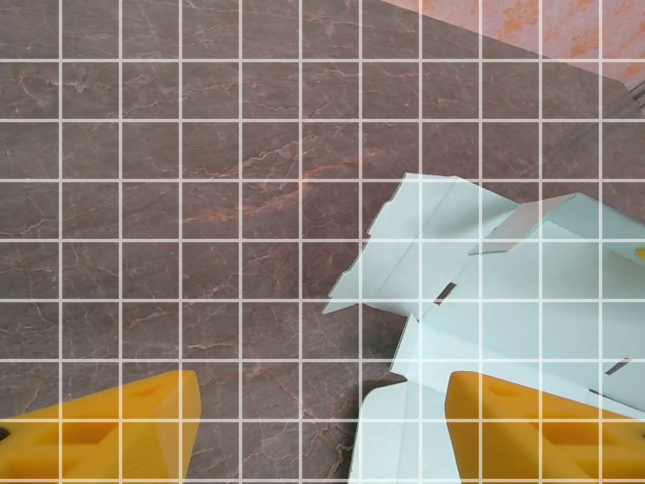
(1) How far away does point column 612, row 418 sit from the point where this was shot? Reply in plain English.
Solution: The camera is 0.067 meters from point column 612, row 418.
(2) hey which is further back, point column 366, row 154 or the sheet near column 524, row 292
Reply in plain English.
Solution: Point column 366, row 154 lies farther out.
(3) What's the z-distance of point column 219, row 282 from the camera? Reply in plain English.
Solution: Around 0.242 meters.
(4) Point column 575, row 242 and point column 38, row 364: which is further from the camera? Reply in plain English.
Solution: Point column 575, row 242 is the farther one.
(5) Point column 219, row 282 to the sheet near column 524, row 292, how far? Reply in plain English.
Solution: approx 0.192 meters
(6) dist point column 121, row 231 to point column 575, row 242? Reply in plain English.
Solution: That's roughly 0.263 meters.
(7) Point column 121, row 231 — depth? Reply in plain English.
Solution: I'd say 0.231 meters.
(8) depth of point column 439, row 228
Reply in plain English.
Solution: Point column 439, row 228 sits about 0.221 meters away.
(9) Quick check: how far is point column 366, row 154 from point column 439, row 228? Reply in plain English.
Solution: 0.143 meters
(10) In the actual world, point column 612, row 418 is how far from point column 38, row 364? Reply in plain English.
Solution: Approximately 0.222 meters.
